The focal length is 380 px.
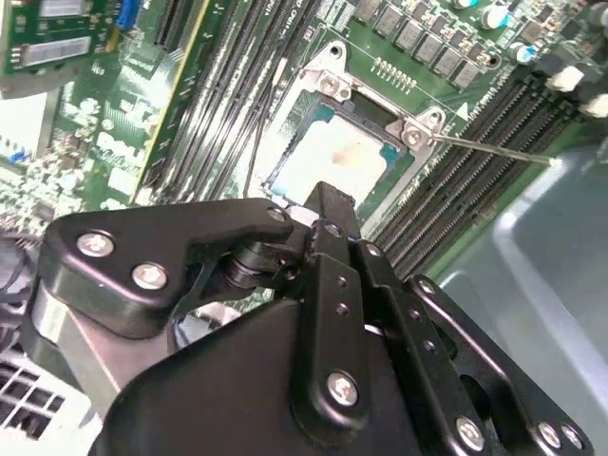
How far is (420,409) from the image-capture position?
0.240ft

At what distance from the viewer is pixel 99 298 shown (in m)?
0.065

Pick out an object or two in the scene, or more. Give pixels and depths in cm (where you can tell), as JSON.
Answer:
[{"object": "thin retaining lever", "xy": [494, 150]}, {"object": "cpu", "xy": [336, 161], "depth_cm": 18.6}]

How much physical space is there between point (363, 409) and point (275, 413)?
1.5 centimetres

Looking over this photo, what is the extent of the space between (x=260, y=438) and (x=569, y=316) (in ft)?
0.454

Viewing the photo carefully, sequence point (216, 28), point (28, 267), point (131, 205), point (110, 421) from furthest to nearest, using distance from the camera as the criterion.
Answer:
point (28, 267)
point (131, 205)
point (216, 28)
point (110, 421)

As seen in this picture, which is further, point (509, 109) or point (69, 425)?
point (69, 425)

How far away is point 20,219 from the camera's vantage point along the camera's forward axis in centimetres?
22.7

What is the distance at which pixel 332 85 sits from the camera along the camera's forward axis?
0.171 metres

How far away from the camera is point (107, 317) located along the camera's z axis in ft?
0.219

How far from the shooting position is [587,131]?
0.576 ft

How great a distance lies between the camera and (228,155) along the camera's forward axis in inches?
7.66

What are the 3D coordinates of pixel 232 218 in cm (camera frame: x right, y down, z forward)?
(-1.9, -0.2, 10.2)

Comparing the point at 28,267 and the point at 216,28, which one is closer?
the point at 216,28

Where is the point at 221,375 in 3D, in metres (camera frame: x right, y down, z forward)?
(-0.014, 0.025, 0.063)

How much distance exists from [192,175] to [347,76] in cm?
9.4

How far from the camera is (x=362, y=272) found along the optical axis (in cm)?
11.8
